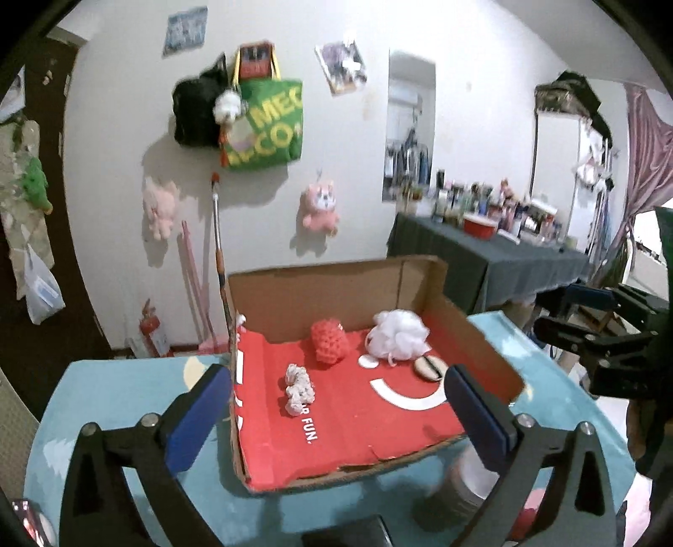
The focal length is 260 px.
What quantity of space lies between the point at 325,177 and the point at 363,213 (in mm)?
272

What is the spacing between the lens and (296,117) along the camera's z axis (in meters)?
0.805

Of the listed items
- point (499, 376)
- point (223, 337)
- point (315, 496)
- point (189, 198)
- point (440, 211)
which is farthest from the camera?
point (223, 337)

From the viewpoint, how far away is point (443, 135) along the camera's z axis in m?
1.149

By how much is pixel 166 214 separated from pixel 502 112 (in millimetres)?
2026

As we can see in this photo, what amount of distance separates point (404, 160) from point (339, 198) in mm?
406

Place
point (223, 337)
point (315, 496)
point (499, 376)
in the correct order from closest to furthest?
point (315, 496) → point (499, 376) → point (223, 337)

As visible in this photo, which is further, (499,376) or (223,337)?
(223,337)

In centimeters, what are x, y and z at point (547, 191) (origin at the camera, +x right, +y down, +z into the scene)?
(153.2, -73.2, 130.3)

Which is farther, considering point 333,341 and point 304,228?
point 304,228

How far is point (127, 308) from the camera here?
1.106 meters

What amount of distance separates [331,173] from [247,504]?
3.985ft

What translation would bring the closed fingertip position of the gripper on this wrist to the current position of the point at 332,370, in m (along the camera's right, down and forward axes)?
(-0.007, 0.083, 0.245)

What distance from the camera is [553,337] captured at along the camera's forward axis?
12.6 centimetres

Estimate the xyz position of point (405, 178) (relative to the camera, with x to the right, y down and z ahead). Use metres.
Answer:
(0.359, -0.595, 1.226)

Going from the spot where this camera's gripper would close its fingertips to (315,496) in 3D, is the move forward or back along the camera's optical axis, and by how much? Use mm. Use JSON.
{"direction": "forward", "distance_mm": 79}

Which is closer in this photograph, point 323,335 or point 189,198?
point 323,335

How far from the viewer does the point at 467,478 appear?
124 millimetres

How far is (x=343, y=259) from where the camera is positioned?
1.359 metres

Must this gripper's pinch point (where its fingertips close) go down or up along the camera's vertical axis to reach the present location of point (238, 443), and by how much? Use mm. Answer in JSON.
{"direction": "down", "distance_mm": 112}

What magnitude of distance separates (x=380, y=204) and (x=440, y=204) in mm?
310

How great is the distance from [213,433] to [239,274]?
0.730 feet

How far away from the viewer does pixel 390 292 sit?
1.447 feet

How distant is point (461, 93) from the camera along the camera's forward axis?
3.382ft

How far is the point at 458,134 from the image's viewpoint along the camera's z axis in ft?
3.803

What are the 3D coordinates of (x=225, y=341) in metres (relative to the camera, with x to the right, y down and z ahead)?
(-0.636, 0.283, 1.358)

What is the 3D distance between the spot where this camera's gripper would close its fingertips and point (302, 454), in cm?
19.8
